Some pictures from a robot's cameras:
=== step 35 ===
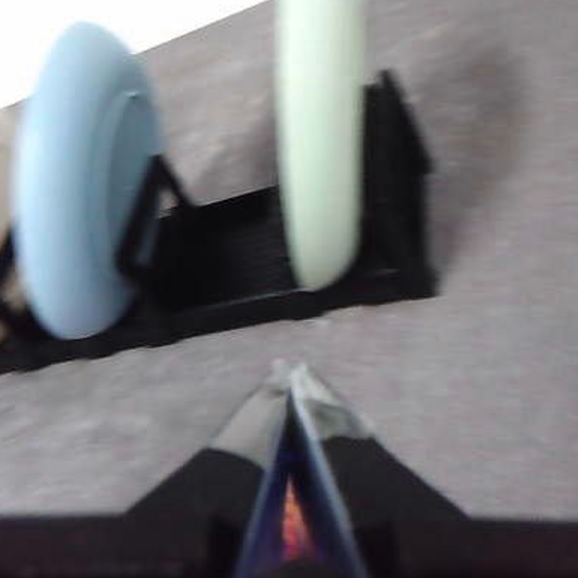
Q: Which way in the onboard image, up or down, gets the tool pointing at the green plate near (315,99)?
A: Up, in the image.
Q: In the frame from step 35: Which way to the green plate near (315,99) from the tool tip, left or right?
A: My answer: right.
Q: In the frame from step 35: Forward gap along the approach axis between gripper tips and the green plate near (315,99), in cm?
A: Looks like 16.6 cm.
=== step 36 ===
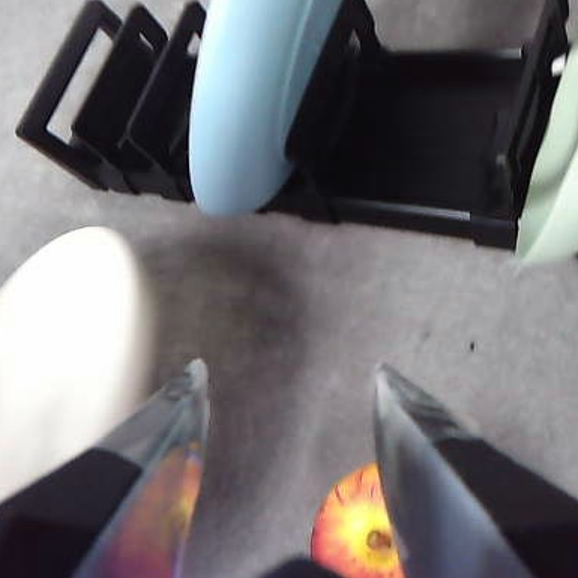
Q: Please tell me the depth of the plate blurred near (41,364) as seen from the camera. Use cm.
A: 40.9 cm or so.
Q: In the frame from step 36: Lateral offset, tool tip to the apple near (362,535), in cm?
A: Should be 2.8 cm to the right.
